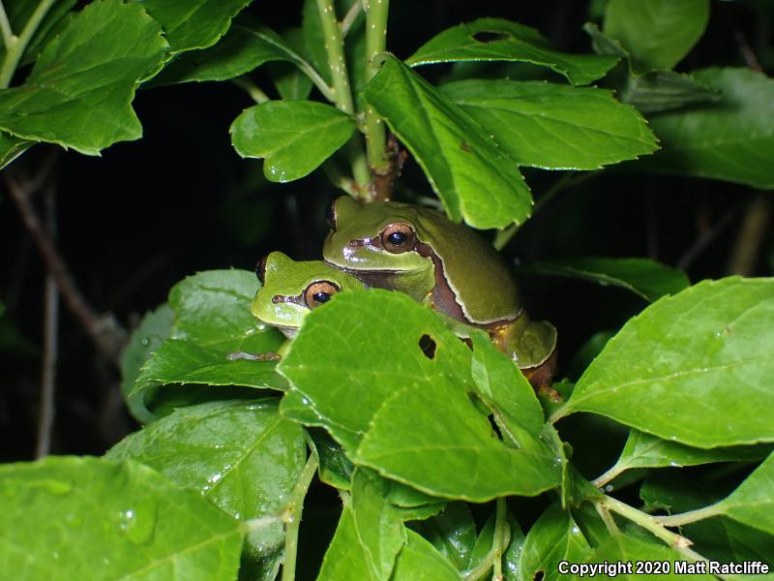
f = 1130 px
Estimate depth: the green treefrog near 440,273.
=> 7.2 in
